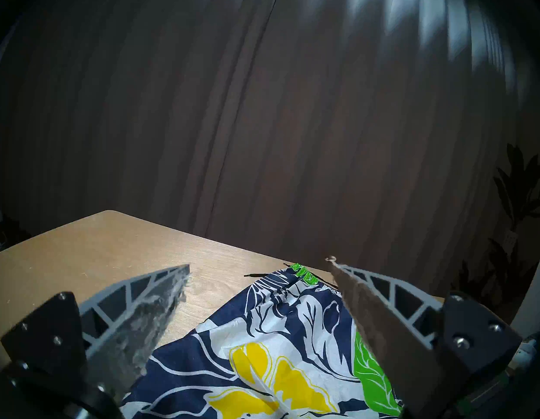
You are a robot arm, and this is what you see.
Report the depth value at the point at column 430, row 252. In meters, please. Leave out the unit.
1.166

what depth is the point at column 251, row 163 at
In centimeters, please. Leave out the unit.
109.6

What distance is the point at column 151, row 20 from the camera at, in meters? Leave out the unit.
0.918

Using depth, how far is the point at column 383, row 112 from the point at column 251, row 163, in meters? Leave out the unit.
0.754

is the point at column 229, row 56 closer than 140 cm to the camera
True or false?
True

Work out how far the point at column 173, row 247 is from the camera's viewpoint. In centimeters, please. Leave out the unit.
39.1

